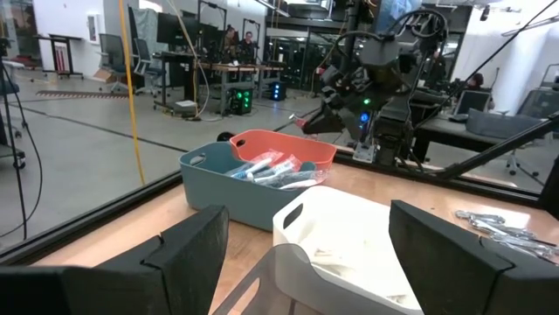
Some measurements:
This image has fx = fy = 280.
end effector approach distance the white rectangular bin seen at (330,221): 24 cm
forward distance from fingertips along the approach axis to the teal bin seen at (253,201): 25 cm
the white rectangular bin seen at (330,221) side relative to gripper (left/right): right
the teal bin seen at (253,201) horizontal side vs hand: left
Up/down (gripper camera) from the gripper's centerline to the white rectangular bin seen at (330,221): down
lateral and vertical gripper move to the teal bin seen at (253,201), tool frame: 5 cm left and 13 cm down
